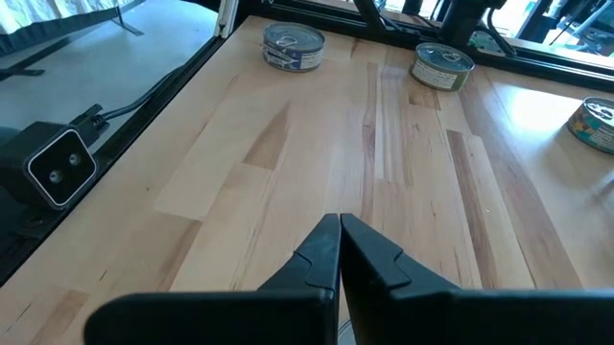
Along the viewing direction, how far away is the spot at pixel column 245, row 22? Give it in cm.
Roughly 51.3 cm.

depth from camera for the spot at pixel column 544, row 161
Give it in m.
The spot at pixel column 544, row 161 sits about 0.364 m away.

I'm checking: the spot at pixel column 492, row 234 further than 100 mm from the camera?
yes

